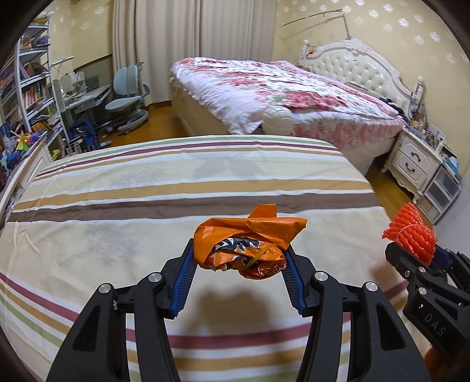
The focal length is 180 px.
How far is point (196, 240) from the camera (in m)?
0.097
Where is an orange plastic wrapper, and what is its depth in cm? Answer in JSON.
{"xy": [248, 246], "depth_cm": 8.8}
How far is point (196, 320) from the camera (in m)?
0.119
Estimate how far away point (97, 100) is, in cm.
119.4
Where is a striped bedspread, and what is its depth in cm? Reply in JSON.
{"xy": [102, 217], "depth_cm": 18.3}
